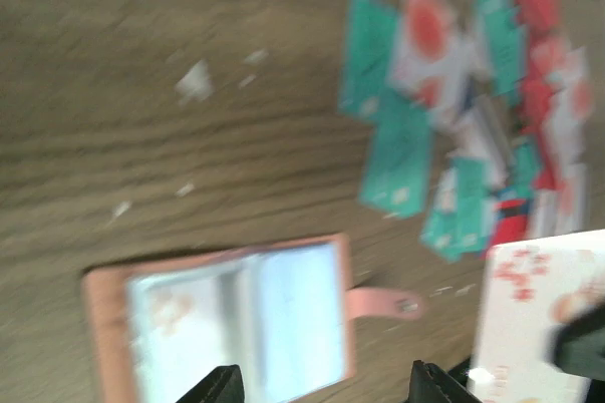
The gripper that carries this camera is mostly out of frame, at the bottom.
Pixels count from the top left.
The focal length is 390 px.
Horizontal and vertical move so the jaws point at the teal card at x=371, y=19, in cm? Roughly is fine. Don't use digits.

Right: three centimetres and up: ten centimetres.

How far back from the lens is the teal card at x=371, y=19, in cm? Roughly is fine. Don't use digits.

Twenty-eight centimetres.

